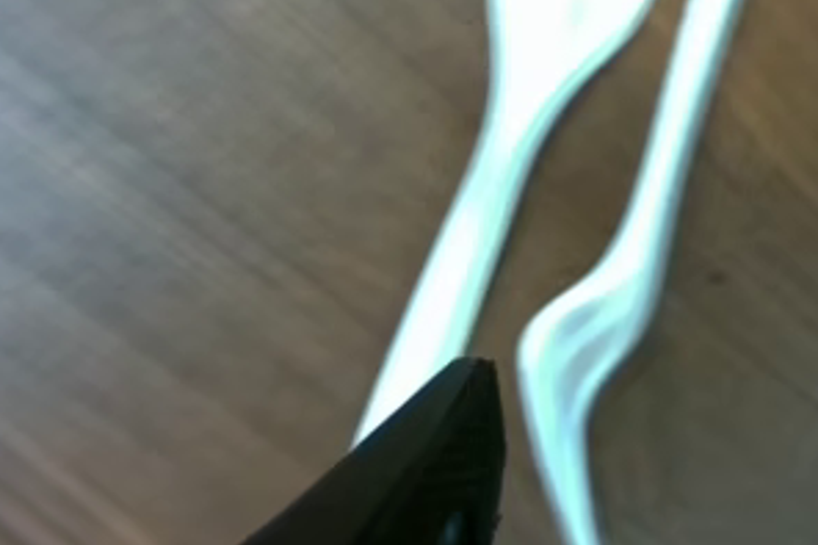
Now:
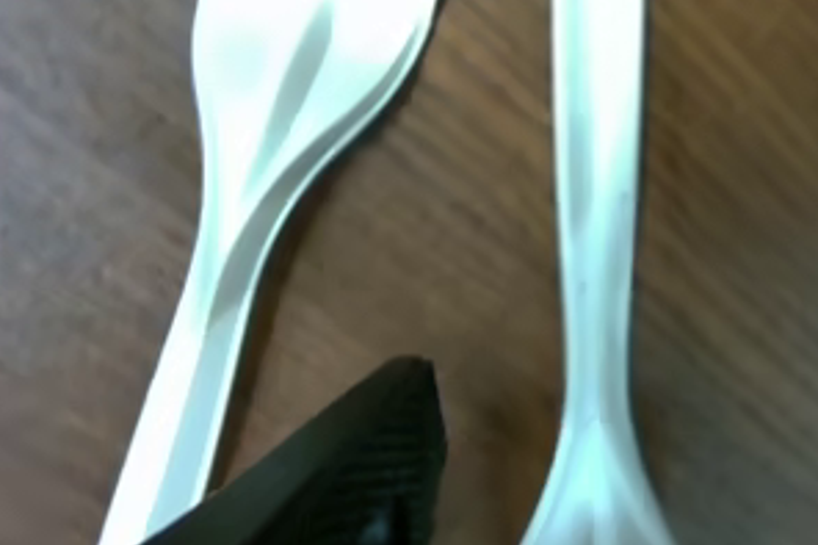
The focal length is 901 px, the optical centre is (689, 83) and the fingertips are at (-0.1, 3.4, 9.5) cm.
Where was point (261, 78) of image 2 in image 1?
[539, 18]
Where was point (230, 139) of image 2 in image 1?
[513, 64]
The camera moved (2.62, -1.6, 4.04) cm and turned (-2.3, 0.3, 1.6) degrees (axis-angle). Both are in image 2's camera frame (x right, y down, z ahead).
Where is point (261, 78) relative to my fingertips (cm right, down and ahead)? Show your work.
Same point in image 1: (539, 18)
Lens distortion: small
With the camera's turn undone = (539, 18) rotated by (2.3, -0.3, -1.6) degrees = (531, -14)
Shift in x = 531 - 261 = 270 px
Pixels from centre = 531 - 689 = -158 px
Depth = (focal length * move right - pixels from centre * move ahead) / shift = (901 * 2.62 - (-158) * 4.04) / 270 = (2360.62 - (-638.32)) / 270 = 2998.94 / 270 = 11.1 cm
Right of the camera = (x - centre x) * depth / focal length = (261 - 689) * 11.1 / 901 = -5.3 cm
Down from the camera = (y - centre y) * depth / focal length = (78 - 83) * 11.1 / 901 = -0.1 cm
From the fingertips = (right, down, depth) - fingertips = (-5.3, -0.1, 11.1) - (-0.1, 3.4, 9.5) = (-5.2, -3.5, 1.6) cm
Between the fingers? no
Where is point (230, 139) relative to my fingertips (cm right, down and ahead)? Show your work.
Same point in image 1: (513, 64)
Lens distortion: small
With the camera's turn undone = (513, 64) rotated by (2.3, -0.3, -1.6) degrees = (507, 33)
Shift in x = 507 - 230 = 277 px
Pixels from centre = 507 - 689 = -182 px
Depth = (focal length * move right - pixels from centre * move ahead) / shift = (901 * 2.62 - (-182) * 4.04) / 277 = (2360.62 - (-735.28)) / 277 = 3095.9 / 277 = 11.2 cm
Right of the camera = (x - centre x) * depth / focal length = (230 - 689) * 11.2 / 901 = -5.7 cm
Down from the camera = (y - centre y) * depth / focal length = (139 - 83) * 11.2 / 901 = 0.7 cm
From the fingertips = (right, down, depth) - fingertips = (-5.7, 0.7, 11.2) - (-0.1, 3.4, 9.5) = (-5.6, -2.7, 1.7) cm
Between the fingers? no
